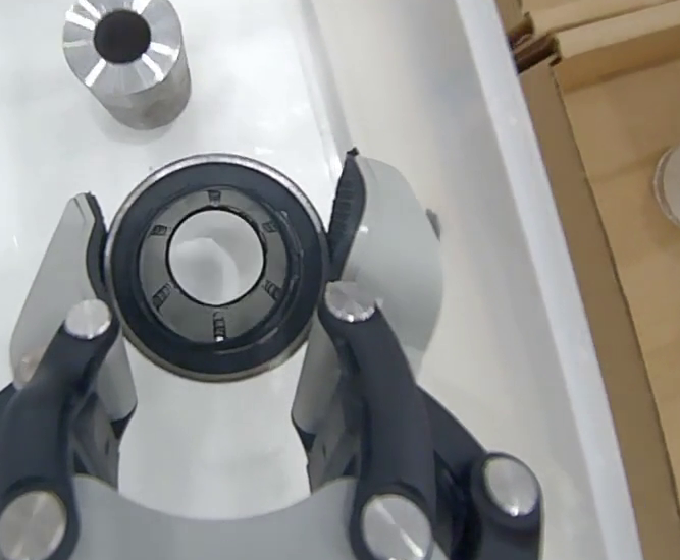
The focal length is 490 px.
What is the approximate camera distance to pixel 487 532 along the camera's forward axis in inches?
2.92

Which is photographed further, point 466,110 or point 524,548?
point 466,110

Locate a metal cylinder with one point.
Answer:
[125, 58]

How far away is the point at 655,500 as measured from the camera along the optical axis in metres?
0.171

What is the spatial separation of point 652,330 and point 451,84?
16.2 cm

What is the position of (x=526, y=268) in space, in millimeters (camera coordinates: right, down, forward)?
(42, -3, 123)

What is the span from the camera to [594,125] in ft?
0.716

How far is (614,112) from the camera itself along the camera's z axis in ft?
0.721

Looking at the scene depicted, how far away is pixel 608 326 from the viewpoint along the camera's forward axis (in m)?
0.163

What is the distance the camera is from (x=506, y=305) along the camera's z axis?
14.0cm

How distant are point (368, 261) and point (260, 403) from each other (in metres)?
0.119

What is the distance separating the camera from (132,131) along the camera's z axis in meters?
0.180

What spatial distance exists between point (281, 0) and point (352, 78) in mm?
45

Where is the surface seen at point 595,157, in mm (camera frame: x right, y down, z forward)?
(107, -52, 219)

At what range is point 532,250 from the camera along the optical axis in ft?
0.388

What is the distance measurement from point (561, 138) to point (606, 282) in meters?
0.044

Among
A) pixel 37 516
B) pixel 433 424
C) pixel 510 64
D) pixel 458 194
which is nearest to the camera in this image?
pixel 37 516

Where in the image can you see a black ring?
(150, 279)

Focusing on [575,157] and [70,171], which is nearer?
[575,157]
